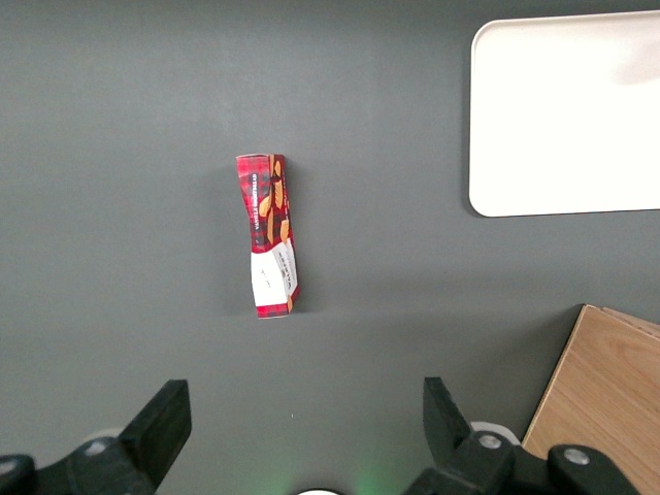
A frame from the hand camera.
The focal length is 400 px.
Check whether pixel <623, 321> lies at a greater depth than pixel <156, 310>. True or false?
false
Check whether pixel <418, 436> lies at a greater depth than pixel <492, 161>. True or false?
true
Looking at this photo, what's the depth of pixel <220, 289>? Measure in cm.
62.7 cm
